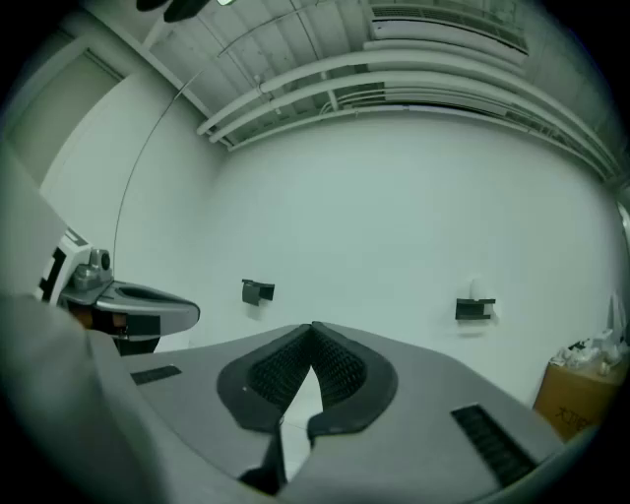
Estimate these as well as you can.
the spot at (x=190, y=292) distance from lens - 43.6in.
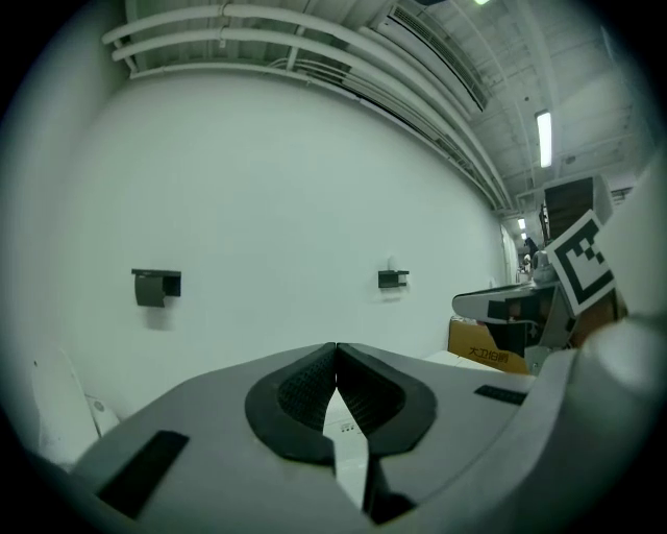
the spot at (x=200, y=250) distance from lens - 20.5in.
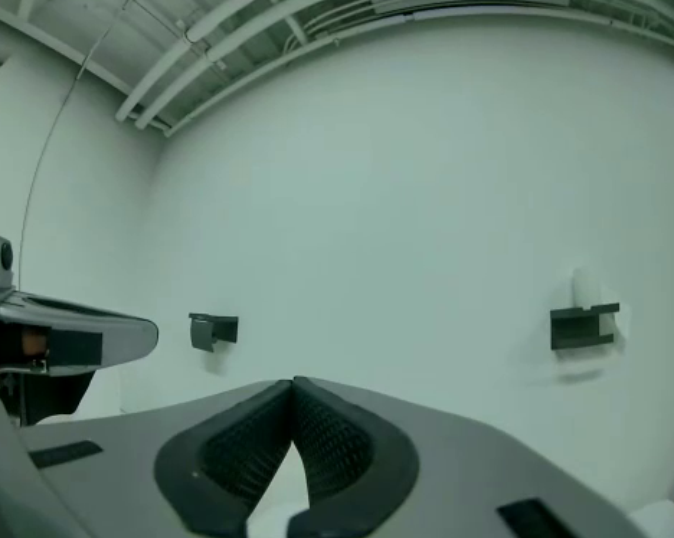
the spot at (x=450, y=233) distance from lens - 22.8in.
